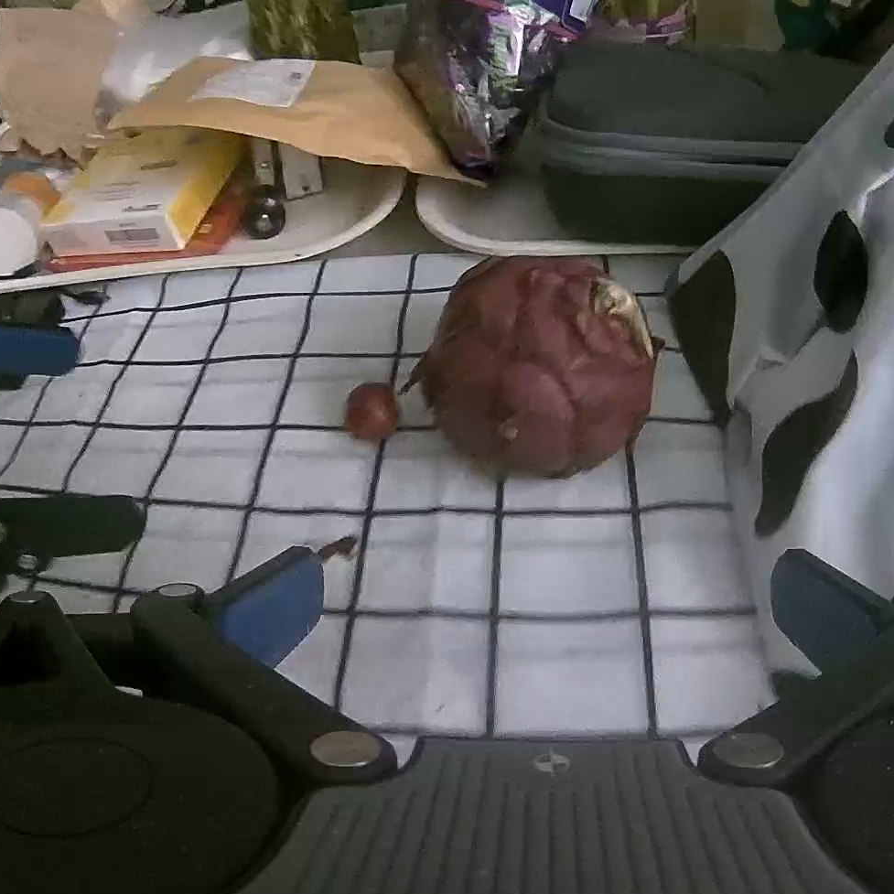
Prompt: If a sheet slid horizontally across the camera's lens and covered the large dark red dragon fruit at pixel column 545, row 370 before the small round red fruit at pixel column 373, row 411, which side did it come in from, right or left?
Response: right

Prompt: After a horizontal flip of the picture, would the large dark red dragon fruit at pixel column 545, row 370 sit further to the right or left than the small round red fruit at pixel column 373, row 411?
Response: left

